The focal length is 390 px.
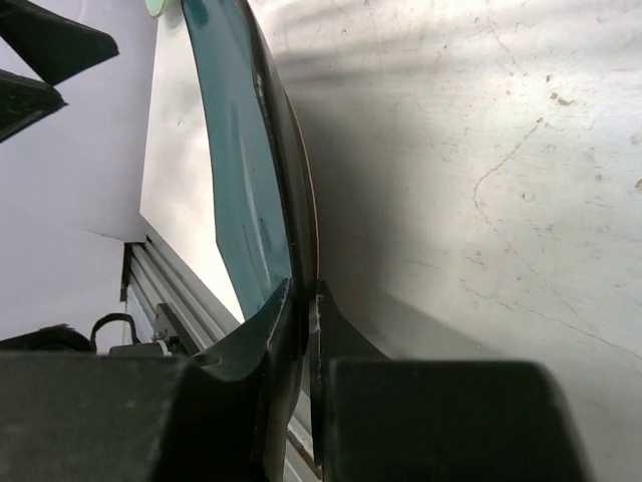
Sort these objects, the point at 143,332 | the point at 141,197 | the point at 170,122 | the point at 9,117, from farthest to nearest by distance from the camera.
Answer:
the point at 141,197 > the point at 143,332 > the point at 170,122 > the point at 9,117

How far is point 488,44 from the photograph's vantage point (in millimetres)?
134

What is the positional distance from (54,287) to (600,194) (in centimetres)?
66.6

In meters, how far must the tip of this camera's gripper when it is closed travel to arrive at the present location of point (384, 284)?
0.040

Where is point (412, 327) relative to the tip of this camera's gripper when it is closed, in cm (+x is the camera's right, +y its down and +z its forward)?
(4.3, 1.6, 0.8)

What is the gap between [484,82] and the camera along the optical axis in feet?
0.442

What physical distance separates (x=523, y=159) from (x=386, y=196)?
0.197 ft

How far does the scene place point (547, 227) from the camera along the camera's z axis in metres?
0.117

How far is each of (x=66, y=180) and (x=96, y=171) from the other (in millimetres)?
40

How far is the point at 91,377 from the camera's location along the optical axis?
33 mm

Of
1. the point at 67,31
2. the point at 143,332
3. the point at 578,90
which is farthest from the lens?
the point at 143,332

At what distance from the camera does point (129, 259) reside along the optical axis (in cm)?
63.3

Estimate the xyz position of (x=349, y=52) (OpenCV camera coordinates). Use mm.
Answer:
(14, -97, 195)

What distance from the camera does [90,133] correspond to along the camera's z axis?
0.547 metres

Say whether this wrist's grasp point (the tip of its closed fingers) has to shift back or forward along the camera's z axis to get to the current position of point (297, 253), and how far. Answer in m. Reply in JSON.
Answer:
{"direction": "back", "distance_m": 0.019}

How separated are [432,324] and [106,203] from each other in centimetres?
57.2

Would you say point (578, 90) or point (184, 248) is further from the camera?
point (184, 248)

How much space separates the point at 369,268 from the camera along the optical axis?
179mm

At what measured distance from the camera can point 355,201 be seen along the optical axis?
0.188m

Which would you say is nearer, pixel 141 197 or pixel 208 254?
pixel 208 254

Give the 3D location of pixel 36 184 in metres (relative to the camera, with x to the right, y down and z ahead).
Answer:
(-0.387, -0.085, 0.528)

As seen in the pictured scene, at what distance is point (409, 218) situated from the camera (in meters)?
0.160

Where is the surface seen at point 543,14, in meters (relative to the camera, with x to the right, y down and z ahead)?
(0.068, -0.071, 0.119)

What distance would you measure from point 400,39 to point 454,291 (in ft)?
0.357

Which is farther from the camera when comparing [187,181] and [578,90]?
[187,181]

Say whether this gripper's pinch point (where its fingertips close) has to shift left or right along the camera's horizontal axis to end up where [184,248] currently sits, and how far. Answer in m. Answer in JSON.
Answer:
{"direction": "left", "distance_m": 0.135}

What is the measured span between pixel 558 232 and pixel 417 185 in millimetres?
57
